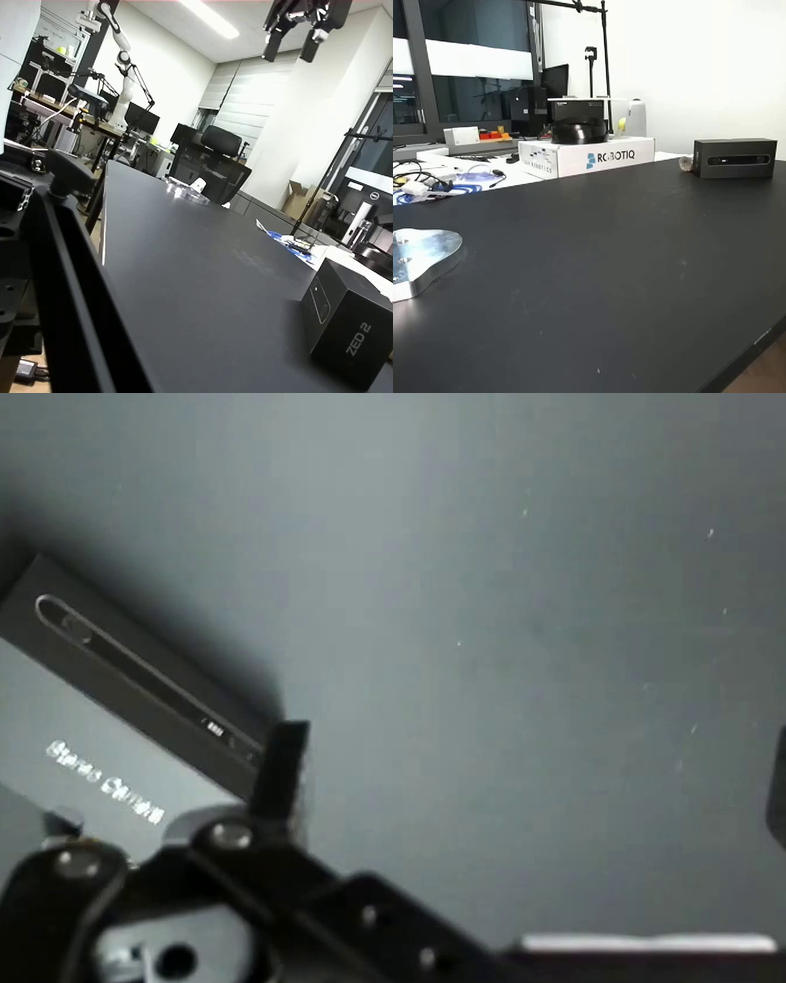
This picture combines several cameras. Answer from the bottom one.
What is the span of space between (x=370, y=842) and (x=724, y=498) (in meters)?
0.345

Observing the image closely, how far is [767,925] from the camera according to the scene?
748mm

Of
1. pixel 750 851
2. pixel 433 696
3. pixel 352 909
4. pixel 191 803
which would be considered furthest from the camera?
pixel 750 851

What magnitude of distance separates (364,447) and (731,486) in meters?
0.229

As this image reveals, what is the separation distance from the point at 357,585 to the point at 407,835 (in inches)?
8.31

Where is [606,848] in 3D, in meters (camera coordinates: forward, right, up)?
(0.679, 0.168, -0.127)

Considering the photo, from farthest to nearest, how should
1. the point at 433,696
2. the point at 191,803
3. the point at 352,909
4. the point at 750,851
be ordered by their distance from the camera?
the point at 750,851
the point at 433,696
the point at 191,803
the point at 352,909

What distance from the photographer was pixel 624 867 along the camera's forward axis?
0.693m

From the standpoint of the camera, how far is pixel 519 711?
601mm

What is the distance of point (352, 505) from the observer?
20.01 inches

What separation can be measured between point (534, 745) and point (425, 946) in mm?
540

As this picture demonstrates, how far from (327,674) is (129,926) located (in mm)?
462

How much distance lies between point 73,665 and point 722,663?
42.3cm

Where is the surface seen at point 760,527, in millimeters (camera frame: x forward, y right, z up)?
(544, 234, 102)

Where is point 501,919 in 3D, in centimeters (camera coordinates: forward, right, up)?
(71.0, 8.9, -18.9)

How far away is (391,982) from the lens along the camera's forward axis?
0.272ft

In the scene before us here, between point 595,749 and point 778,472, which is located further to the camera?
point 595,749

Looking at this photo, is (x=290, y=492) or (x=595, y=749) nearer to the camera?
(x=290, y=492)

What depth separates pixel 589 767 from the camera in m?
0.634

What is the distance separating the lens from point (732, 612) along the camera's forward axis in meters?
0.575

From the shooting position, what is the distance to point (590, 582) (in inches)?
21.74

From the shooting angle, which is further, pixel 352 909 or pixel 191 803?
pixel 191 803

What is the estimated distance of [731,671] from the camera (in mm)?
601
